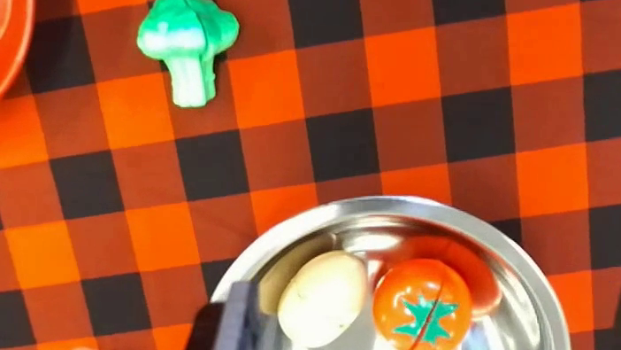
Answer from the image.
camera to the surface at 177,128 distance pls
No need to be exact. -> Looks like 40 cm.
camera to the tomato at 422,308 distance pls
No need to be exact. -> Looks like 36 cm.
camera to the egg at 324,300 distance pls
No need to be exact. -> Looks like 37 cm.
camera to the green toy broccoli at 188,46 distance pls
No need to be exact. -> Looks like 34 cm.
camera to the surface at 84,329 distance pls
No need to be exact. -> Looks like 43 cm.
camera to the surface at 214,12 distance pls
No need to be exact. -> Looks like 35 cm.
